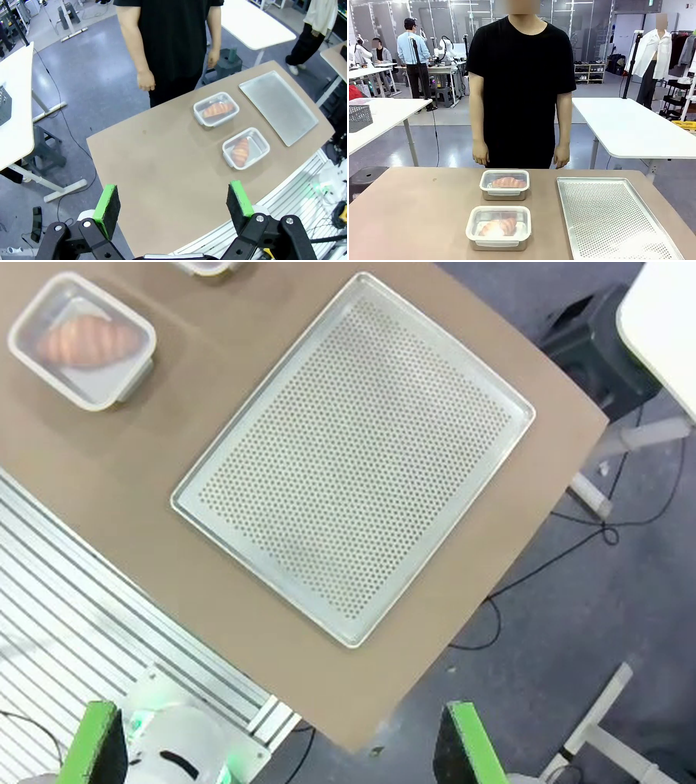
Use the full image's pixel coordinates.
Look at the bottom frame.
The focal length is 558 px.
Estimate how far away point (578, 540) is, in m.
1.581
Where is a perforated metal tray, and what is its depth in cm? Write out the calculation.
Location: (353, 458)
Edges: (263, 382), (448, 533)
Span in the image = sqrt((448 - 263)^2 + (533 - 382)^2) = 239 px
Physical span: about 30.6 cm
Distance from the camera = focal length * physical span / span in the image = 558 * 30.6 / 239 = 71.4 cm
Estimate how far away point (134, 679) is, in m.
0.855
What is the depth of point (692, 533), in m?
1.565
